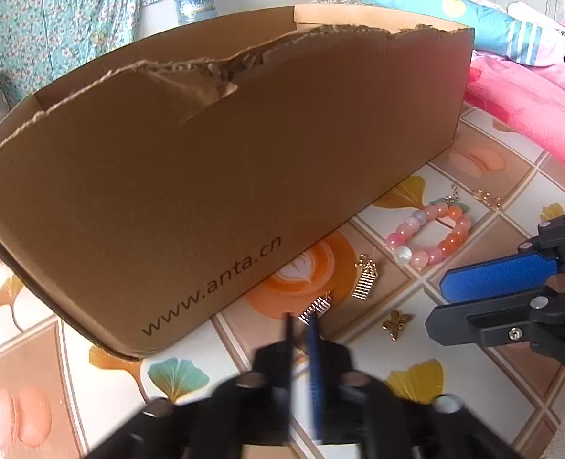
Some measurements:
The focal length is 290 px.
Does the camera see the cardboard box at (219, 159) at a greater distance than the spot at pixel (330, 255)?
nope
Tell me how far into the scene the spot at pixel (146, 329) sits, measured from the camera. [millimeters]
112 millimeters
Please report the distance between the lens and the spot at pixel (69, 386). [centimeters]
11.1 centimeters
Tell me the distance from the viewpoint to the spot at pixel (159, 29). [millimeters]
1449 millimeters
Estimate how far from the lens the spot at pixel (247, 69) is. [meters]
0.078 meters
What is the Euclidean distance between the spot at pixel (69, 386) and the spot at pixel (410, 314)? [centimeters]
18.6 centimeters
